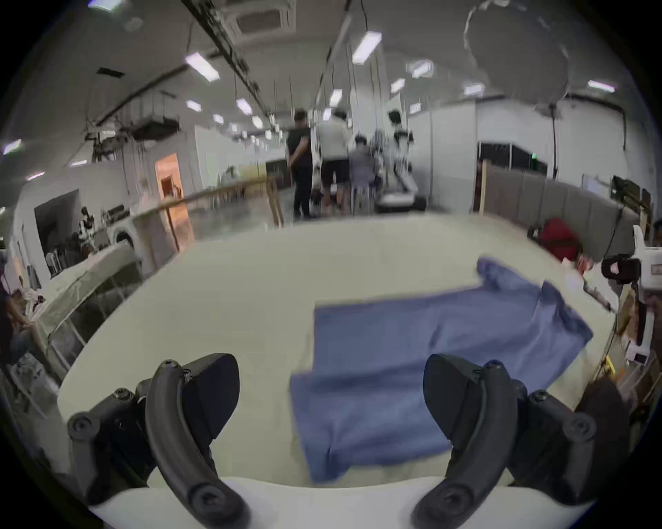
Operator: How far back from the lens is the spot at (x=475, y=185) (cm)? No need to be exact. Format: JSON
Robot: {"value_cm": 216}
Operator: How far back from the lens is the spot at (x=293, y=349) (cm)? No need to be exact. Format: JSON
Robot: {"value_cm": 34}
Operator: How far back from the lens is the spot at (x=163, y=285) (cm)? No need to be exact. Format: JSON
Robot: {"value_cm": 59}
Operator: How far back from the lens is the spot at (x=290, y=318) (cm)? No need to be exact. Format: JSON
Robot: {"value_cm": 41}
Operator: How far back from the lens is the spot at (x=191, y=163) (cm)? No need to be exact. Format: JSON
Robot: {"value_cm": 489}
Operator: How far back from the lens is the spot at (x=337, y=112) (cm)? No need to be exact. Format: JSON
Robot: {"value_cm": 235}
